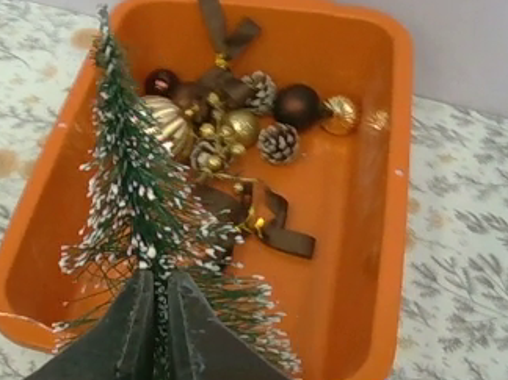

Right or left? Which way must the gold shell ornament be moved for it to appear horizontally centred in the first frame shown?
right
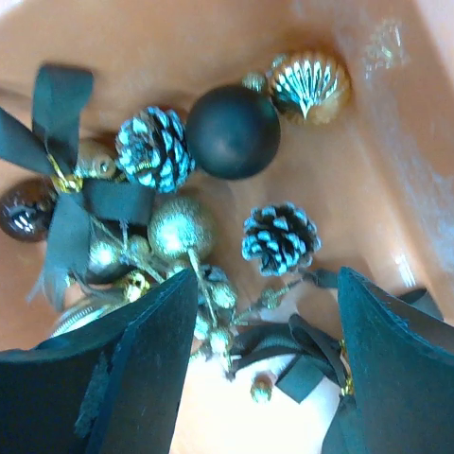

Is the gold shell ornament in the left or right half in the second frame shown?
right
